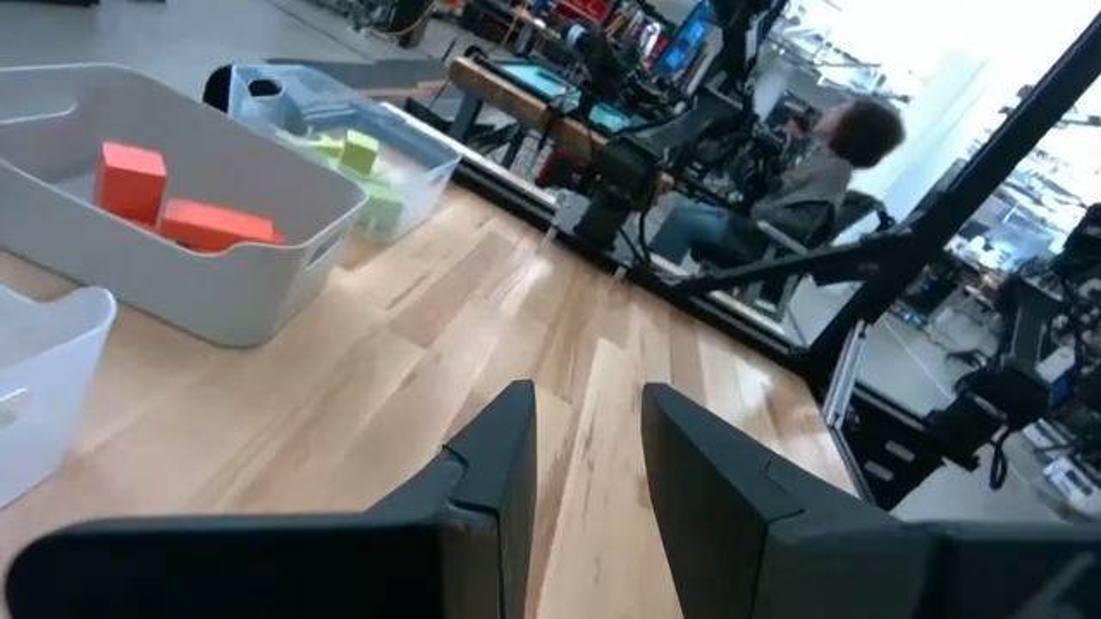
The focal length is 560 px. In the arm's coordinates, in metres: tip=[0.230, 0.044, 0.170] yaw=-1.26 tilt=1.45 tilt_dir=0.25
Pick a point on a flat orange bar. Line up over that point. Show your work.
Flat orange bar: pixel (217, 224)
Going straight down, the gripper lands: below the image
Offset right in the image ~ -0.177 m
Offset up in the image ~ 0.241 m
Image right, in the arm's axes = (cos(yaw), sin(yaw)) = (cos(-1.26), sin(-1.26)) = (0.306, -0.952)
Image up, in the arm's axes = (-sin(yaw), cos(yaw)) = (0.952, 0.306)
Move = offset right * image right + offset up * image up = -0.177 * (0.306, -0.952) + 0.241 * (0.952, 0.306) = (0.175, 0.242) m
Goal = tip + move = (0.230, 0.044) + (0.175, 0.242) = (0.405, 0.286) m
Length of the move = sqrt(0.175**2 + 0.242**2) = 0.299 m
Lined up before the move (within 0.02 m)? 0.299 >= 0.02, so no
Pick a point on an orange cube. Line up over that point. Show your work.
Orange cube: pixel (133, 177)
Going straight down, the gripper lands: below the image
Offset right in the image ~ -0.224 m
Offset up in the image ~ 0.232 m
Image right, in the arm's axes = (cos(yaw), sin(yaw)) = (cos(-1.26), sin(-1.26)) = (0.306, -0.952)
Image up, in the arm's axes = (-sin(yaw), cos(yaw)) = (0.952, 0.306)
Move = offset right * image right + offset up * image up = -0.224 * (0.306, -0.952) + 0.232 * (0.952, 0.306) = (0.152, 0.284) m
Goal = tip + move = (0.230, 0.044) + (0.152, 0.284) = (0.382, 0.328) m
Length of the move = sqrt(0.152**2 + 0.284**2) = 0.322 m
Lined up before the move (within 0.02 m)? 0.322 >= 0.02, so no
